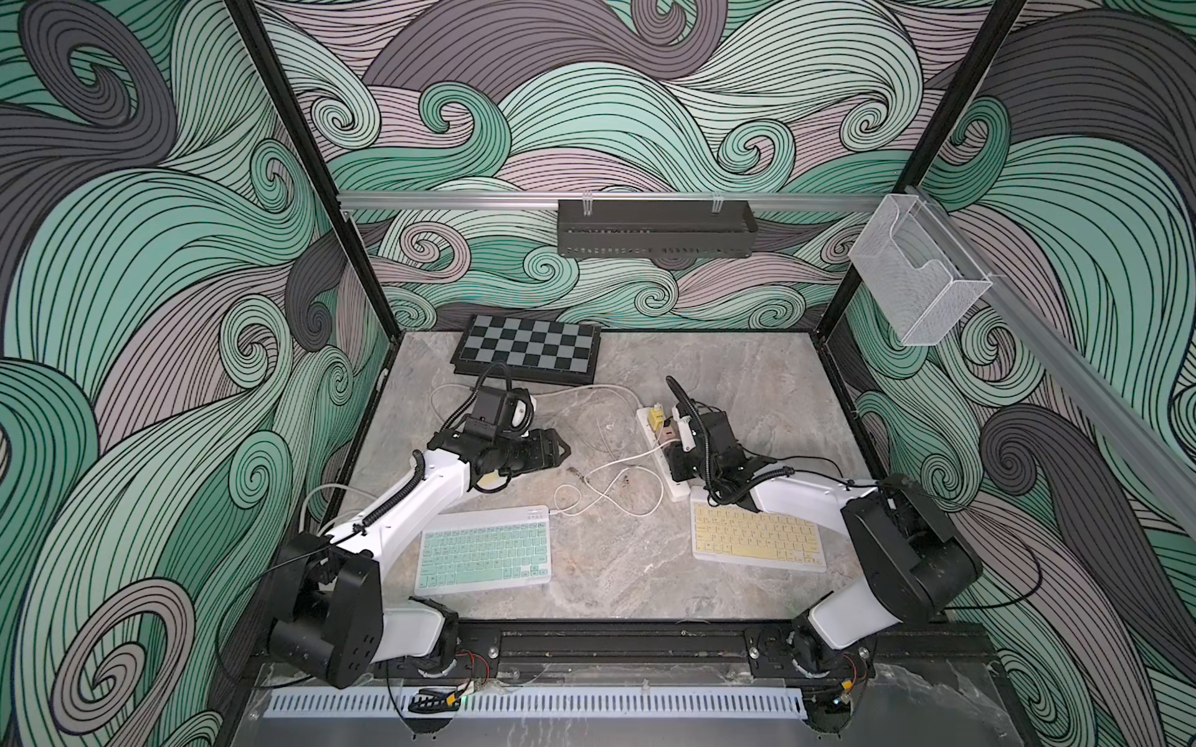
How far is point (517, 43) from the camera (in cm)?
77.5
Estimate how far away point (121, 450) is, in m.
0.544
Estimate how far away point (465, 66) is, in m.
0.799
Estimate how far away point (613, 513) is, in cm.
91.3
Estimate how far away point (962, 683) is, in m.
0.712
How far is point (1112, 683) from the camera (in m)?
0.590
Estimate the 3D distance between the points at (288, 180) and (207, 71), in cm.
20.1
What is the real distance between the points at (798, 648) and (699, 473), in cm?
28.7
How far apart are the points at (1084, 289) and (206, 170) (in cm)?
126.1
